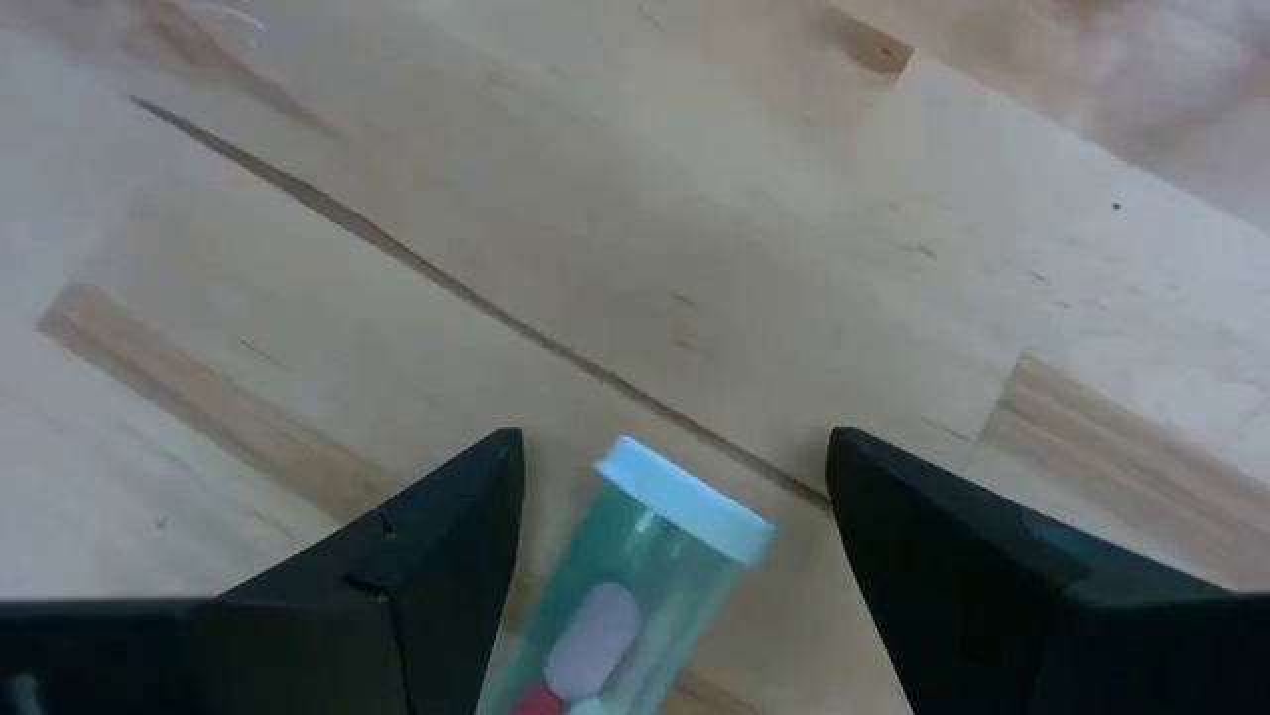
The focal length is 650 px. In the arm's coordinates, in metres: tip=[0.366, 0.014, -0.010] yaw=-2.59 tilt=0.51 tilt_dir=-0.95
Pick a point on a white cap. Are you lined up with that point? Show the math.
White cap: pixel (645, 475)
Spot straight below the gripper: (691, 460)
Gap right in the picture ~ -0.009 m
Gap up in the picture ~ -0.003 m
Picture right, in the arm's axes = (cos(yaw), sin(yaw)) = (cos(-2.59), sin(-2.59)) = (-0.852, -0.524)
Picture up, in the arm's axes = (-sin(yaw), cos(yaw)) = (0.524, -0.852)
Move = gap right * picture right + gap up * picture up = -0.009 * (-0.852, -0.524) + (-0.003) * (0.524, -0.852) = (0.006, 0.007) m
Target = tip + move = (0.366, 0.014) + (0.006, 0.007) = (0.372, 0.021) m
Distance to move = sqrt(0.006**2 + 0.007**2) = 0.009 m
Lined up (within 0.02 m)? 0.009 < 0.02, so yes
